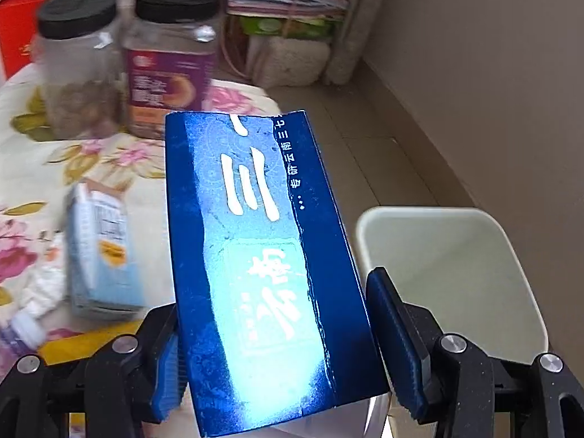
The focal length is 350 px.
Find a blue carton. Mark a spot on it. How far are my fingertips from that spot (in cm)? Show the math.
Where the fingertips would meet: at (290, 281), depth ≈ 13.1 cm
Blue carton: at (276, 333), depth ≈ 8.9 cm
Ahead = object depth - fingertip depth = 8.9 - 13.1 = -4.2 cm
Right of the fingertips ≈ -0.4 cm
Down from the fingertips ≈ 0.4 cm
Distance = √(ahead² + right² + down²) = √((-4.2)² + (-0.4)² + 0.4²) = 4.2 cm
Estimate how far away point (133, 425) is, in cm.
4.9
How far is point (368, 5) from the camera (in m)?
0.816
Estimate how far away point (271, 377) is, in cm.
8.2
